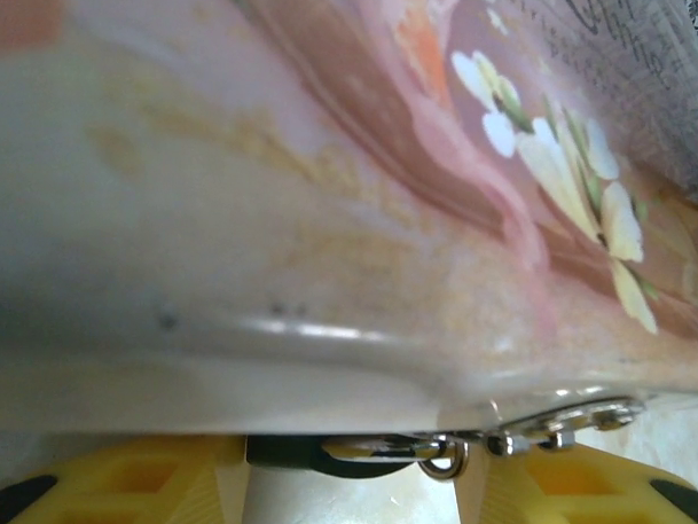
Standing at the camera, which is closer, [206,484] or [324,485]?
[206,484]

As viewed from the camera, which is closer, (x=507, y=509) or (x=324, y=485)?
(x=507, y=509)

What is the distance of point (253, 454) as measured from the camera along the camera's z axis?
0.086 metres

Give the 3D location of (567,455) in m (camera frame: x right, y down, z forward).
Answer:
(0.035, 0.031, 0.071)

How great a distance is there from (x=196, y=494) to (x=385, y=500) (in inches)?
2.92

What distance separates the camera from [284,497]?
105mm

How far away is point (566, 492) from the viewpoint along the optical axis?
7.1 cm

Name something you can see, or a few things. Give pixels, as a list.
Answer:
- small padlock [331,454]

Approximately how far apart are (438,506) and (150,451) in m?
0.093

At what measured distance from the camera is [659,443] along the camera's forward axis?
23.2 cm

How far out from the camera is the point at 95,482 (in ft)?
0.209

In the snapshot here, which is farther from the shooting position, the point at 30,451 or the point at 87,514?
the point at 30,451

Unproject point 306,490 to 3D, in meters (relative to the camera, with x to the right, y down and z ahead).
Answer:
(-0.010, 0.056, 0.109)

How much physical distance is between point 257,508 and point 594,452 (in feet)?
0.234

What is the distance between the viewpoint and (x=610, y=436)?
8.01 inches

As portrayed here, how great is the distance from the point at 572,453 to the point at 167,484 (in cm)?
6.2

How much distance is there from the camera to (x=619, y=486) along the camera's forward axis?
0.205 feet

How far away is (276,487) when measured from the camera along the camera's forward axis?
0.343 feet
